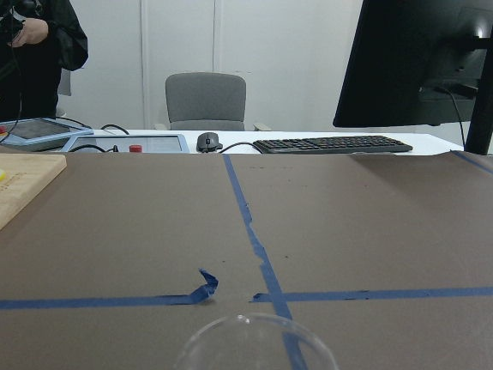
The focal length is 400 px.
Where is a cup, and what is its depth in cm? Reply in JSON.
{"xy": [255, 362], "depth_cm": 22.1}
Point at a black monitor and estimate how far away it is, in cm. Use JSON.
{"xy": [419, 56], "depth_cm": 71.7}
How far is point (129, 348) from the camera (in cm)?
23.6
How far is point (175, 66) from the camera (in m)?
2.409
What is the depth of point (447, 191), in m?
0.520
